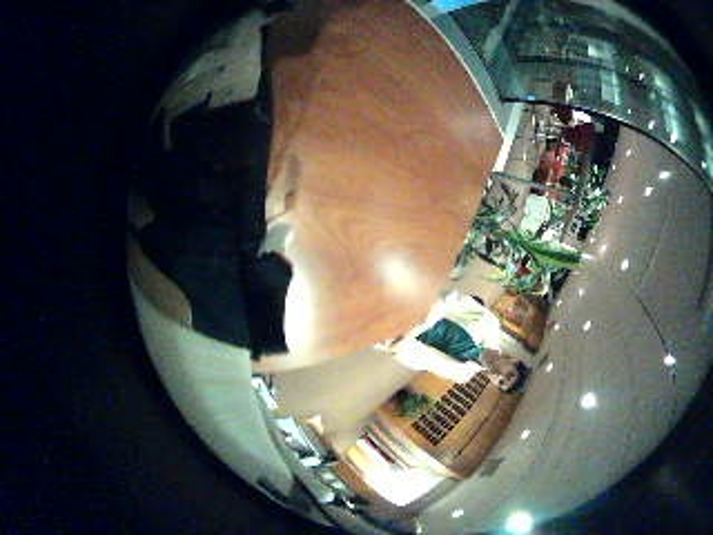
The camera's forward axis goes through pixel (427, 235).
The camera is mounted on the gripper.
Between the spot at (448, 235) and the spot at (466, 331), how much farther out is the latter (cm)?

42.8 cm.

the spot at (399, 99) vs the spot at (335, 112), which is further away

The spot at (399, 99), I'd say.

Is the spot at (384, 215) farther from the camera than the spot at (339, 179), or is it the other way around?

I think the spot at (384, 215).

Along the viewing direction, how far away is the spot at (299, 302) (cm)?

That's 17.9 cm.

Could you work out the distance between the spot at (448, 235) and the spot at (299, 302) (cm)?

Straight line: 31.3 cm.

